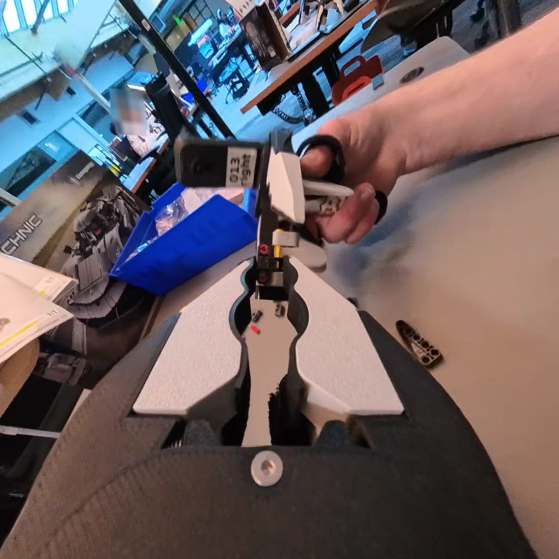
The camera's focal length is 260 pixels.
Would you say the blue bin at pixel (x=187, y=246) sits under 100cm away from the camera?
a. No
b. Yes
b
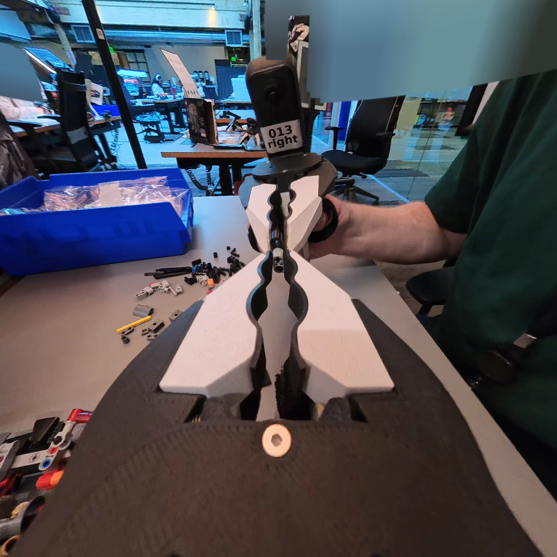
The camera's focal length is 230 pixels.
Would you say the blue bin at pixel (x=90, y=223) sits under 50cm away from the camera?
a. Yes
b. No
a
